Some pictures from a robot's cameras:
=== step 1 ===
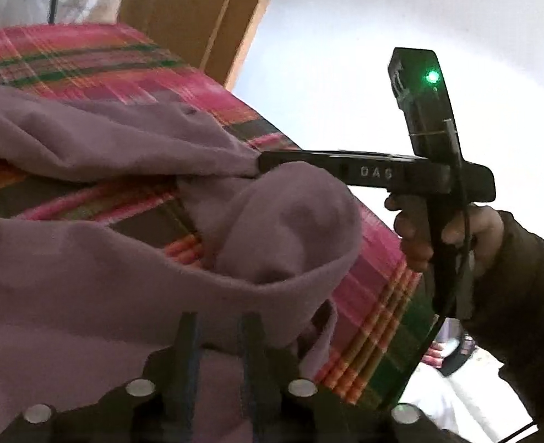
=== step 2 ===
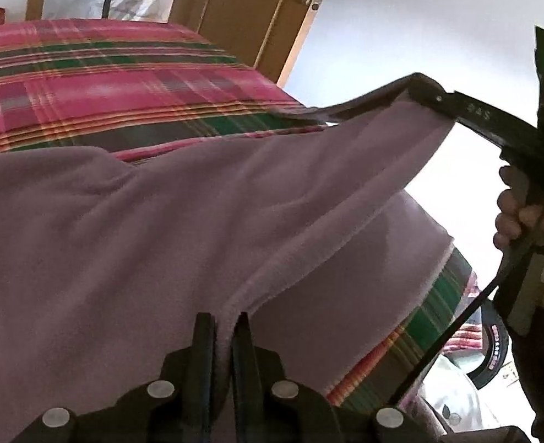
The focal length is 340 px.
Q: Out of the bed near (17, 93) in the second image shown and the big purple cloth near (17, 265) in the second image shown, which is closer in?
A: the big purple cloth
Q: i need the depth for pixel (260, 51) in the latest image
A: 1.167 metres
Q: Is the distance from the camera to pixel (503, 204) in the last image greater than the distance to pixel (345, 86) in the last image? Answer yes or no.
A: no
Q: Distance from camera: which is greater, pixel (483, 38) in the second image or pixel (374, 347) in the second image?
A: pixel (483, 38) in the second image
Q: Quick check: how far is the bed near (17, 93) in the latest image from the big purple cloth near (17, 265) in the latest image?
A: 0.250 metres
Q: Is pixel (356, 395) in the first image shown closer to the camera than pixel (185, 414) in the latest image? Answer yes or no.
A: no
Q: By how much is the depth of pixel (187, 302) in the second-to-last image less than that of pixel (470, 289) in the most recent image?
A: 0.179 metres
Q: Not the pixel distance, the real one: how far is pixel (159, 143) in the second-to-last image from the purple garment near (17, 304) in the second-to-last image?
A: 0.152 metres
